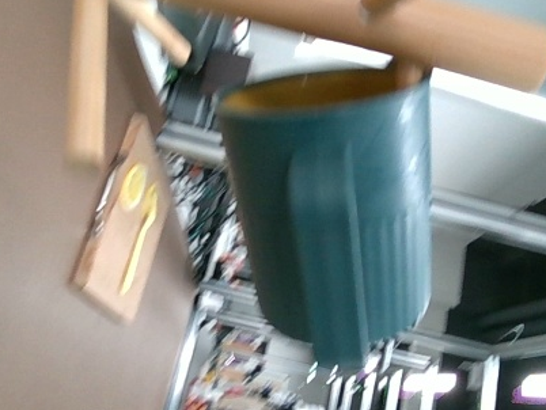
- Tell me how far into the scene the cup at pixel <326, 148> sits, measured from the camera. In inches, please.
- 6.1in.
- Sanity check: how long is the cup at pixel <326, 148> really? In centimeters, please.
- 11.1cm.
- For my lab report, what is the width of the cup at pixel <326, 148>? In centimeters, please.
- 6.6cm.
